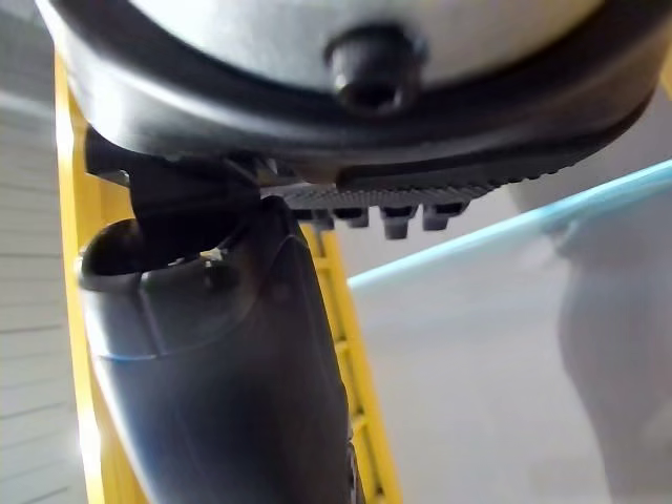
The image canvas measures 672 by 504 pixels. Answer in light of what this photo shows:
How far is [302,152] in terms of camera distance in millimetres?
62

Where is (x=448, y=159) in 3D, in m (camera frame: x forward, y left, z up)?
(0.061, -0.021, 0.019)

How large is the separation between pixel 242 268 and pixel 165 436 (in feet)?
0.120

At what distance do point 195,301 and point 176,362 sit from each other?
14mm

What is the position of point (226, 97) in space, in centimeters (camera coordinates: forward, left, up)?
(5.4, 2.0, 2.7)

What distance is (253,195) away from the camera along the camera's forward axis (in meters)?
0.074

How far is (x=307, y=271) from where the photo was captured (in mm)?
76

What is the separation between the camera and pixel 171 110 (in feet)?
0.176

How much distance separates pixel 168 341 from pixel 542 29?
8.3 centimetres

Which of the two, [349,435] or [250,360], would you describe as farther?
[349,435]

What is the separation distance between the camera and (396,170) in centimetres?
7.1

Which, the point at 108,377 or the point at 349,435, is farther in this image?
the point at 349,435

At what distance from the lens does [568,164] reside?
6.4cm

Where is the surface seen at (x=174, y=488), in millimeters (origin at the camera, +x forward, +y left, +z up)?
(61, 32, -45)

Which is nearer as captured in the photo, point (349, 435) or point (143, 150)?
point (143, 150)

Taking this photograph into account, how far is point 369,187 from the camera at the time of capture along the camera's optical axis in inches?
3.22

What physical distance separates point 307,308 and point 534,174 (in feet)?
0.185

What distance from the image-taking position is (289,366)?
0.068 metres

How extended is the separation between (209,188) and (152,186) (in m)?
0.011

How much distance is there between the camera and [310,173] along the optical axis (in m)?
0.073
